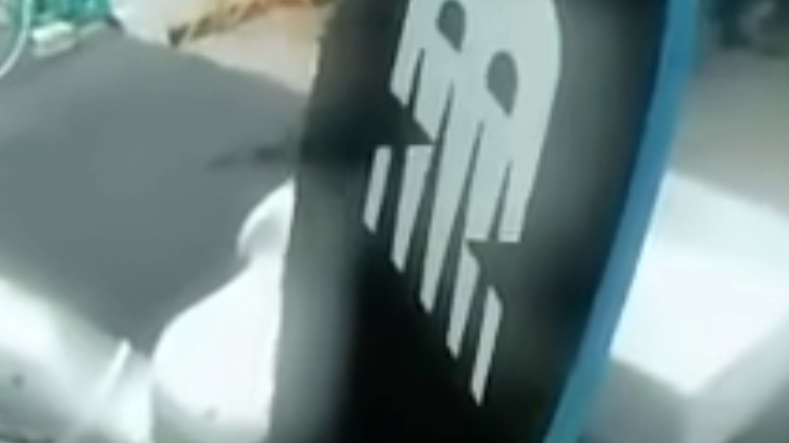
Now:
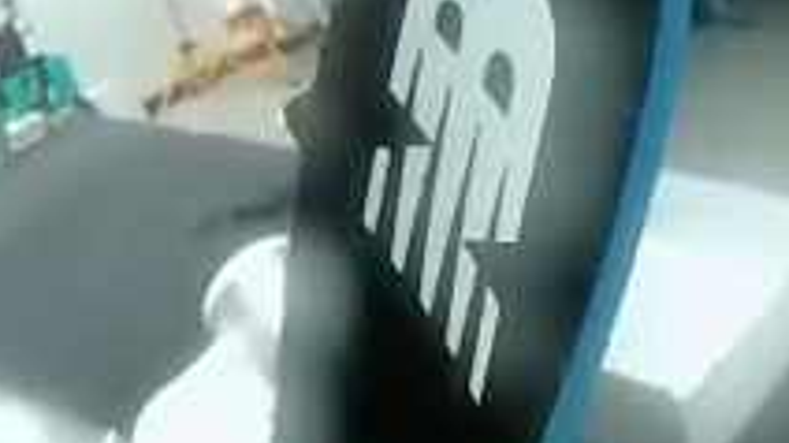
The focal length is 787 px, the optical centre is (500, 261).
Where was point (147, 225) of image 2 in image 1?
[167, 149]
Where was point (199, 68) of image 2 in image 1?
[228, 6]
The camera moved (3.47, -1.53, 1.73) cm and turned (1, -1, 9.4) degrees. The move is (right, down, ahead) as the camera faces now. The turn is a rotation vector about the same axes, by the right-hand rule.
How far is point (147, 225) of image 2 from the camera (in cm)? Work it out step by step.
In image 1: (167, 149)
Lens distortion: too large to triangulate
Depth: about 131.5 cm
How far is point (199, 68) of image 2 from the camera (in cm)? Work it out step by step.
In image 1: (228, 6)
Lens distortion: too large to triangulate
Depth: about 461.4 cm
